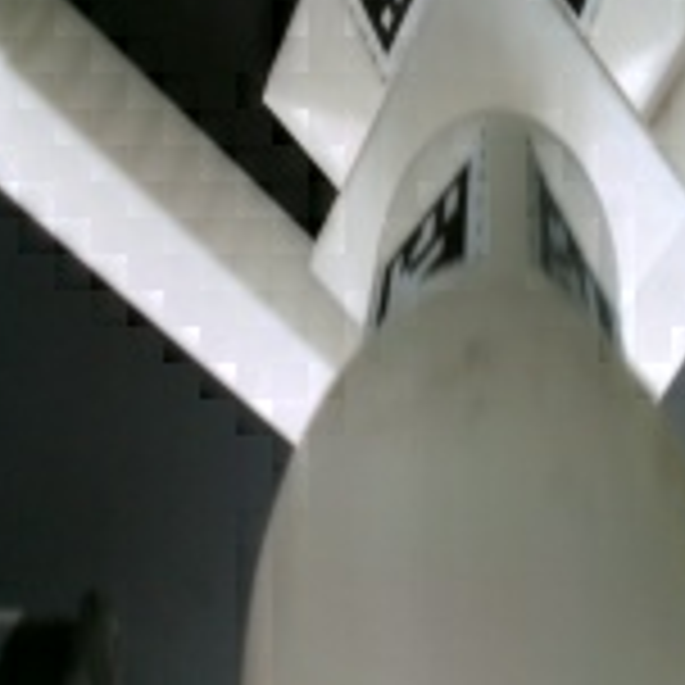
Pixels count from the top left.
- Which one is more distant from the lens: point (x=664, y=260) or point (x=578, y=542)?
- Point (x=664, y=260).
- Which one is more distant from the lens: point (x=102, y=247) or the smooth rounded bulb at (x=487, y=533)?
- Point (x=102, y=247).
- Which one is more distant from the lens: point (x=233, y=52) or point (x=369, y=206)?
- Point (x=233, y=52).
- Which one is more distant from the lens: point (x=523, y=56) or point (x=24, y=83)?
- Point (x=24, y=83).
